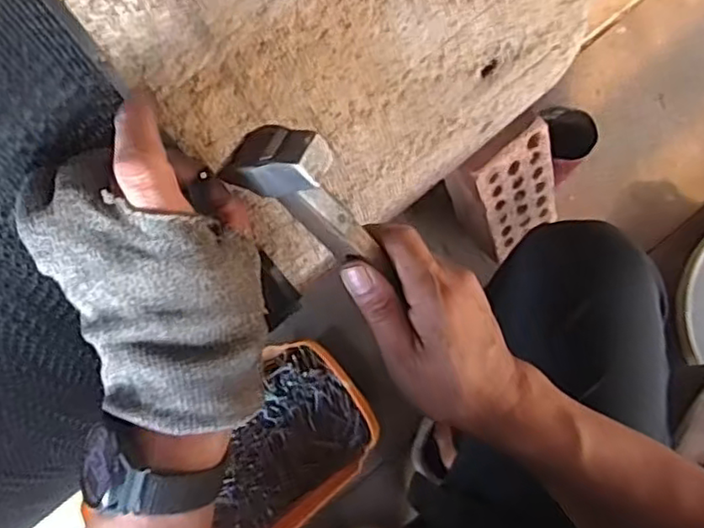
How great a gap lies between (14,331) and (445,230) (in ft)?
2.216

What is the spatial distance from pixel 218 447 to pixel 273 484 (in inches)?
8.10

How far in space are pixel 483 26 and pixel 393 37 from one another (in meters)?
0.074

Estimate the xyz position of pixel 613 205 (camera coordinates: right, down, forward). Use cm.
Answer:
(38.7, -8.6, 97.7)

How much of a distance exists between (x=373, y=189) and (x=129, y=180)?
23.7cm

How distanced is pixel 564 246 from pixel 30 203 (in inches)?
16.00

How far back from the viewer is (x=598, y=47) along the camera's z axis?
1.022 metres

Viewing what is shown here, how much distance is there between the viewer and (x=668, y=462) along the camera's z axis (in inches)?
16.22

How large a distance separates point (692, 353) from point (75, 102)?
0.853 metres

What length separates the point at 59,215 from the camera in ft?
1.030

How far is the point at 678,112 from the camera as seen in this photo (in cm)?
100.6

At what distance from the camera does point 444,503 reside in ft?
1.872

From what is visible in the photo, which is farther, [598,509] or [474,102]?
[474,102]

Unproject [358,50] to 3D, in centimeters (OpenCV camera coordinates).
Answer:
(0.5, -12.9, 41.2)

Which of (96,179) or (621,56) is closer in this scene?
(96,179)

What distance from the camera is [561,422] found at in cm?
39.7

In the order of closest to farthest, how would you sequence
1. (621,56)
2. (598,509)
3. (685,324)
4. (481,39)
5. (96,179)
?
(96,179)
(598,509)
(481,39)
(685,324)
(621,56)

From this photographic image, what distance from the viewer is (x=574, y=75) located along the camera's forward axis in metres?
0.997

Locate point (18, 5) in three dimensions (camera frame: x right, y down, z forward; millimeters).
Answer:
(-153, -119, 325)

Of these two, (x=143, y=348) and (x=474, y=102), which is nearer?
(x=143, y=348)

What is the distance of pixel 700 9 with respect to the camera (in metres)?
1.016

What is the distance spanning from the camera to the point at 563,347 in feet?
1.719

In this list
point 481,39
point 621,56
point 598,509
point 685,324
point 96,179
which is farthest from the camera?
point 621,56
